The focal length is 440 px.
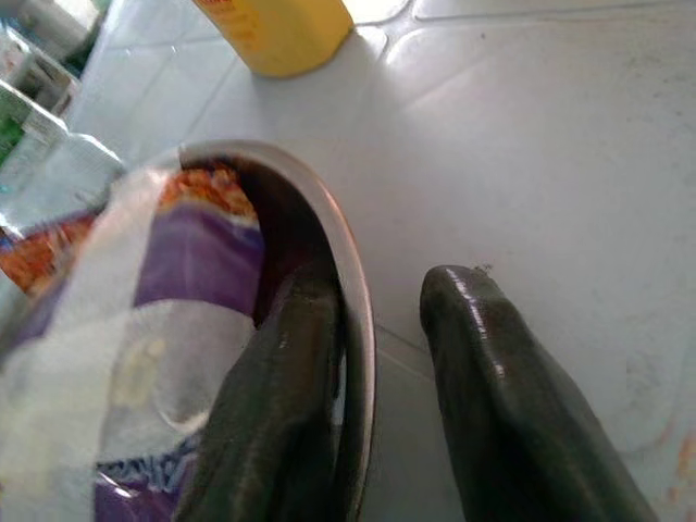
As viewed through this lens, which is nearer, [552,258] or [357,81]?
[552,258]

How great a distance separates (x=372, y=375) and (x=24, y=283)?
129 millimetres

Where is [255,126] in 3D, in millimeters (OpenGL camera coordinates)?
(-41, 57, -197)

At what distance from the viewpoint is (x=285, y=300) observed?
81 mm

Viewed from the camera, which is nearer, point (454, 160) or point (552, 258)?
point (552, 258)

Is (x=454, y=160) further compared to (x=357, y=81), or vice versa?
(x=357, y=81)

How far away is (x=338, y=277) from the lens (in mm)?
91

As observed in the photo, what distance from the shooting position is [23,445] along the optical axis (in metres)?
0.104

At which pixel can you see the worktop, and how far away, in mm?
(566,143), 112 mm

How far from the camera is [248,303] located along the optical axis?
11.4 centimetres

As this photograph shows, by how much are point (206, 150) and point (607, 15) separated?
12.3 centimetres

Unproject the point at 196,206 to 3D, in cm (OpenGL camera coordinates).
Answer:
(-4.2, 1.4, -12.2)

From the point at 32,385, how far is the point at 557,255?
0.437 feet

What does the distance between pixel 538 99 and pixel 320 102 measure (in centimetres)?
8.6

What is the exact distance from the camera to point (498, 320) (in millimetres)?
73

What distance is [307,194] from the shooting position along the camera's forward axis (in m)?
0.113

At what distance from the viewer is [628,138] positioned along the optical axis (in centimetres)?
10.4

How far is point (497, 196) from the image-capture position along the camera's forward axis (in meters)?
0.115

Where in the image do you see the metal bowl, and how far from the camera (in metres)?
[352,271], 0.091 metres
